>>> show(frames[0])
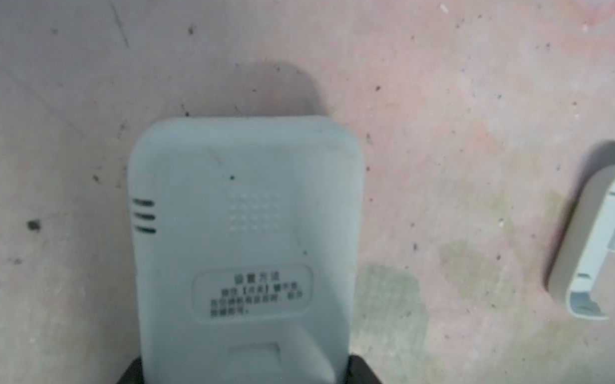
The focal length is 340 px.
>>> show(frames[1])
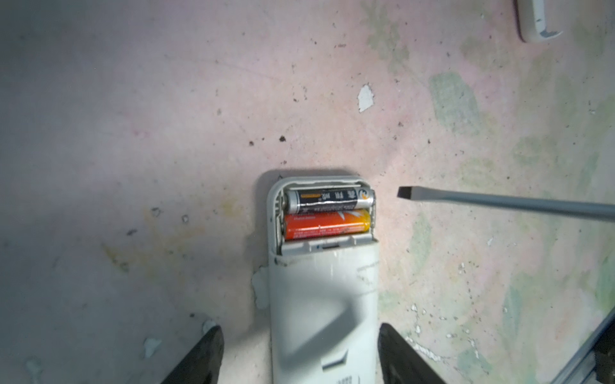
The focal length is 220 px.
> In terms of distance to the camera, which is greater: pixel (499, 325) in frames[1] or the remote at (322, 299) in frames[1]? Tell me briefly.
Looks like pixel (499, 325) in frames[1].
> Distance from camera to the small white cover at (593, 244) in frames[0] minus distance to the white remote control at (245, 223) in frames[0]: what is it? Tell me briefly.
It's 8.0 cm deeper.
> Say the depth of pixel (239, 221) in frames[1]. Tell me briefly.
Roughly 9.8 cm.
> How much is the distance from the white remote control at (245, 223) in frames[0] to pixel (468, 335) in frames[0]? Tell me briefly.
It's about 10.9 cm.
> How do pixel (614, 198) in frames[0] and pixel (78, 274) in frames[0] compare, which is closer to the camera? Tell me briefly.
Going with pixel (78, 274) in frames[0].
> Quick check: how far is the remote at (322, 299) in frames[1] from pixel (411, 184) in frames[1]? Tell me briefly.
My estimate is 8.3 cm.
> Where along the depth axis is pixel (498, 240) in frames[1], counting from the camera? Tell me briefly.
16.0 cm from the camera.
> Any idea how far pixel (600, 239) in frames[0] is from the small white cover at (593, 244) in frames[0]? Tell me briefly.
It comes to 0.3 cm.
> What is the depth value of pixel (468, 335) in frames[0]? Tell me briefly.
Roughly 14.1 cm.
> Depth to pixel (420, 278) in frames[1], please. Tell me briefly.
The camera is 13.9 cm from pixel (420, 278) in frames[1].
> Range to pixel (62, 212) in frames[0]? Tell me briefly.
Depth: 7.0 cm.
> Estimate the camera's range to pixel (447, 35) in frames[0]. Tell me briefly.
Close to 10.0 cm.
